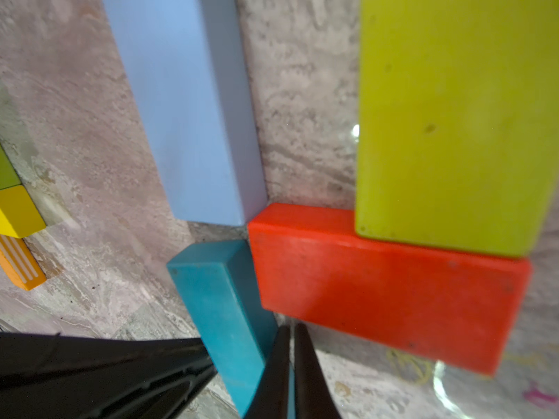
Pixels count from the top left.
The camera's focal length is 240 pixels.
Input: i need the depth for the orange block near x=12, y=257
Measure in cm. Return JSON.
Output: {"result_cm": 20.2}
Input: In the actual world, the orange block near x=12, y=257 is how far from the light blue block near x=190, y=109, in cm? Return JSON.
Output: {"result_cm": 25.0}
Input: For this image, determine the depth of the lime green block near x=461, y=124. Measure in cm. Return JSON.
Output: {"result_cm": 3.5}
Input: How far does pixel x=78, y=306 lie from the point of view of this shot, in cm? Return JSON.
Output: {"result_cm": 21.4}
